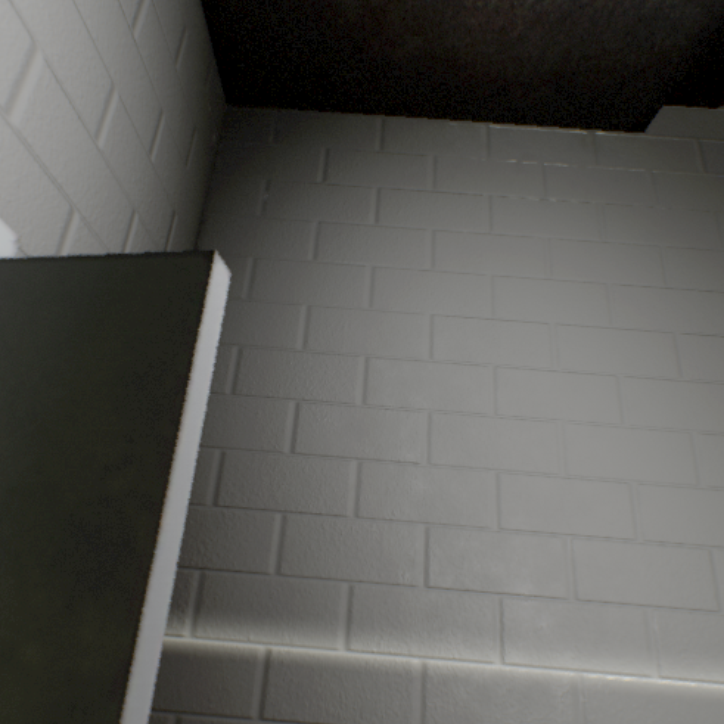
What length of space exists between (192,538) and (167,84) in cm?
125

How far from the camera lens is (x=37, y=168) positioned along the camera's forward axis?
0.82 m

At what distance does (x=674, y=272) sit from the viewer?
167 cm

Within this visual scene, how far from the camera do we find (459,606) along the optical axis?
1.22 m

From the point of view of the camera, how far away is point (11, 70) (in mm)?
757

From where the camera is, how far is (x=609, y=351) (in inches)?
60.5

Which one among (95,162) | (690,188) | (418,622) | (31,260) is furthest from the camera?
(690,188)

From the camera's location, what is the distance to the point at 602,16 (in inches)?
60.9

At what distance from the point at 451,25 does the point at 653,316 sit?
44.8 inches

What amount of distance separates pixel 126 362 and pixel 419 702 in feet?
3.65

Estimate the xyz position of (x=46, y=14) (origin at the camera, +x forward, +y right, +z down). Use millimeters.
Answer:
(836, -544, -595)

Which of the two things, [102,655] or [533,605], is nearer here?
[102,655]

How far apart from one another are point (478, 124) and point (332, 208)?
69cm

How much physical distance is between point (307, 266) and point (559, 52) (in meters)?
1.08

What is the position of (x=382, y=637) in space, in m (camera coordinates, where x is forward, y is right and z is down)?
(1.18, 0.05, 0.72)

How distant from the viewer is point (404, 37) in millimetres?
1628

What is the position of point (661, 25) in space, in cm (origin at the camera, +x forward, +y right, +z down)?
(156, 92, -103)

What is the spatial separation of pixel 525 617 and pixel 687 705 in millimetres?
433

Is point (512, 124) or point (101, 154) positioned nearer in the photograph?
point (101, 154)

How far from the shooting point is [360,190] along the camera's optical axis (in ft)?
5.75

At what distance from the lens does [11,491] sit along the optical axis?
0.50 metres

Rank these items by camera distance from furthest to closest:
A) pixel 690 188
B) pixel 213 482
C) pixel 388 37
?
pixel 690 188 > pixel 388 37 > pixel 213 482

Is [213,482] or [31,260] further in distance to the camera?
[213,482]
